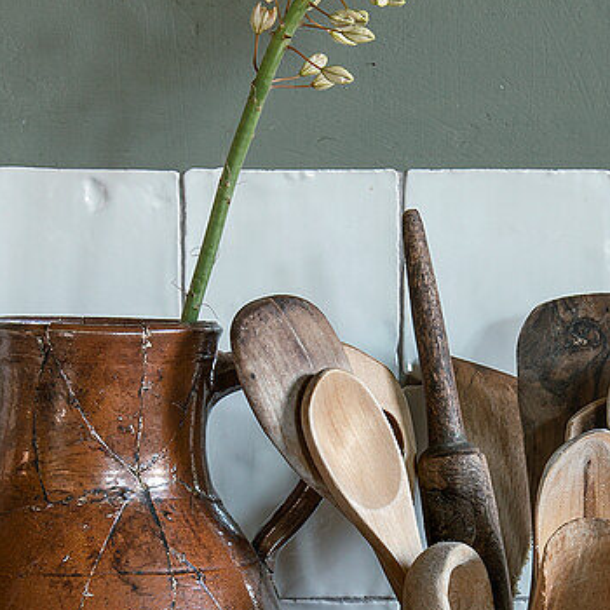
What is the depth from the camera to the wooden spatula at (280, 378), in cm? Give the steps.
Edges: (241, 310), (323, 488)
Actual size across the view ≈ 10.7 cm
Size in the image = √((323 − 241)² + (488 − 310)²) = 196 px
Focal length ≈ 1580 px
Distance = focal length × actual size / size in the image = 1580 × 10.7 / 196 = 86.3 cm
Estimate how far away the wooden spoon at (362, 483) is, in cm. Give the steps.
Edges: (315, 376), (402, 587)
Actual size across the view ≈ 12.4 cm
Size in the image = √((402 − 315)² + (587 − 376)²) = 228 px
Distance = focal length × actual size / size in the image = 1580 × 12.4 / 228 = 85.9 cm
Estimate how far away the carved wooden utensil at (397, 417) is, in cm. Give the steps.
Edges: (342, 344), (415, 488)
Actual size across the view ≈ 9.5 cm
Size in the image = √((415 − 342)² + (488 − 344)²) = 161 px
Distance = focal length × actual size / size in the image = 1580 × 9.5 / 161 = 93.2 cm
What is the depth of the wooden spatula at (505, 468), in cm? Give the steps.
Edges: (473, 361), (514, 592)
Actual size across the view ≈ 14.0 cm
Size in the image = √((514 − 473)² + (592 − 361)²) = 235 px
Distance = focal length × actual size / size in the image = 1580 × 14.0 / 235 = 94.1 cm
